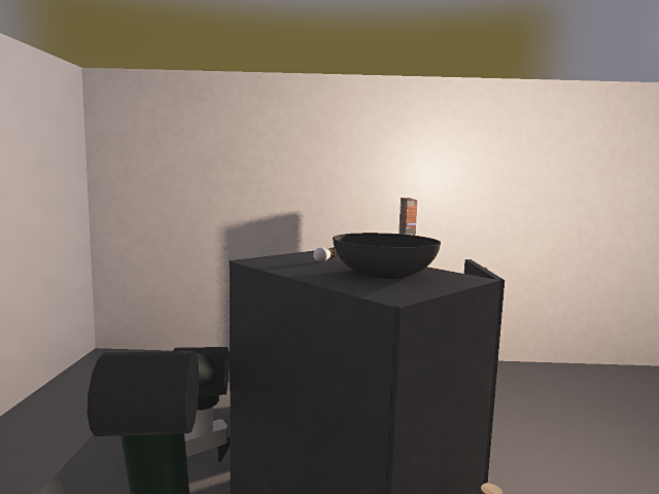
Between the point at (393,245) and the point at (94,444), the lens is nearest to the point at (393,245).
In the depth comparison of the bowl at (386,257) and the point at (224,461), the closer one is the bowl at (386,257).
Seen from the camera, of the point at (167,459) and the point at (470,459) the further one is the point at (470,459).
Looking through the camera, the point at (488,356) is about 80 centimeters away.
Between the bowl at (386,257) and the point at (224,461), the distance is 84 centimeters.
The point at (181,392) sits 56 centimeters from the camera.
